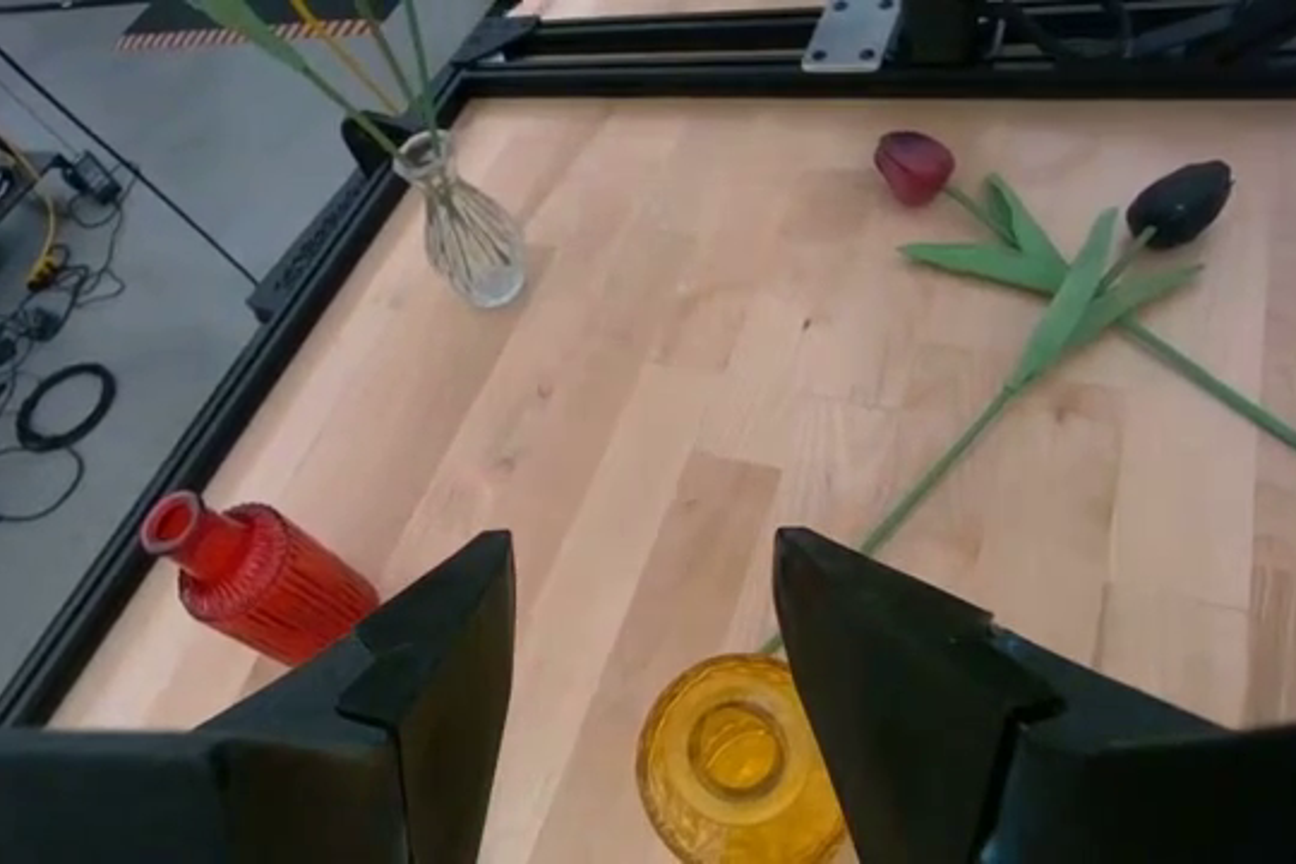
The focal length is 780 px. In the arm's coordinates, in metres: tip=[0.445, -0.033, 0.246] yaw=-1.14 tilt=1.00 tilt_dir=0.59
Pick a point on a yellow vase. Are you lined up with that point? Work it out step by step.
Yellow vase: at (738, 762)
Going straight down, the gripper lands at: (733, 797)
Error right in the image ~ 0.002 m
Error up in the image ~ 0.010 m
Image right, in the arm's axes = (cos(yaw), sin(yaw)) = (cos(-1.14), sin(-1.14)) = (0.418, -0.909)
Image up, in the arm's axes = (-sin(yaw), cos(yaw)) = (0.909, 0.418)
Move = error right * image right + error up * image up = 0.002 * (0.418, -0.909) + 0.010 * (0.909, 0.418) = (0.010, 0.002) m
Target = tip + move = (0.445, -0.033) + (0.010, 0.002) = (0.455, -0.031) m
Distance to move = sqrt(0.010**2 + 0.002**2) = 0.010 m
Lined up (within 0.02 m)? 0.010 < 0.02, so yes
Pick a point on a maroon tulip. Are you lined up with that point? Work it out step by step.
Maroon tulip: at (915, 166)
Going straight down, the gripper lands at: (733, 797)
Error right in the image ~ 0.140 m
Error up in the image ~ 0.330 m
Image right, in the arm's axes = (cos(yaw), sin(yaw)) = (cos(-1.14), sin(-1.14)) = (0.418, -0.909)
Image up, in the arm's axes = (-sin(yaw), cos(yaw)) = (0.909, 0.418)
Move = error right * image right + error up * image up = 0.140 * (0.418, -0.909) + 0.330 * (0.909, 0.418) = (0.358, 0.011) m
Target = tip + move = (0.445, -0.033) + (0.358, 0.011) = (0.803, -0.022) m
Distance to move = sqrt(0.358**2 + 0.011**2) = 0.358 m
Lined up (within 0.02 m)? 0.358 >= 0.02, so no
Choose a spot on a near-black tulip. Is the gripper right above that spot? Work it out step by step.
Near-black tulip: at (1182, 198)
Going straight down, the gripper lands at: (733, 797)
Error right in the image ~ 0.242 m
Error up in the image ~ 0.260 m
Image right, in the arm's axes = (cos(yaw), sin(yaw)) = (cos(-1.14), sin(-1.14)) = (0.418, -0.909)
Image up, in the arm's axes = (-sin(yaw), cos(yaw)) = (0.909, 0.418)
Move = error right * image right + error up * image up = 0.242 * (0.418, -0.909) + 0.260 * (0.909, 0.418) = (0.337, -0.111) m
Target = tip + move = (0.445, -0.033) + (0.337, -0.111) = (0.782, -0.144) m
Distance to move = sqrt(0.337**2 + (-0.111)**2) = 0.355 m
Lined up (within 0.02 m)? 0.355 >= 0.02, so no
